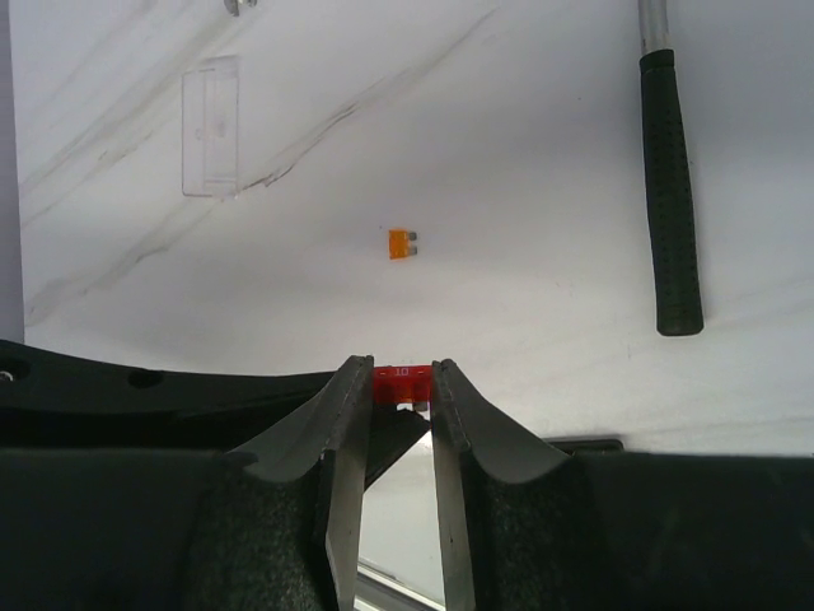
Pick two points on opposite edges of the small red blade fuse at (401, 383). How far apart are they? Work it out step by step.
Physical size ≈ 1.1 cm
Edges: (401, 367), (401, 404)
Size in pixels = 404 − 367 = 37 px
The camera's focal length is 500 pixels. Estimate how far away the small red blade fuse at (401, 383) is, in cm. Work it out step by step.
Distance = focal length × physical size ÷ size in pixels = 500 × 1.1 ÷ 37 = 14.9 cm
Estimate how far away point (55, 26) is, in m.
0.487
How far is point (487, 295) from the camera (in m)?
0.300
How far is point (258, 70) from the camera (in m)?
0.366
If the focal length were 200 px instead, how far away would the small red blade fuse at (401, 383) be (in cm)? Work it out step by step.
Distance = focal length × physical size ÷ size in pixels = 200 × 1.1 ÷ 37 = 5.9 cm
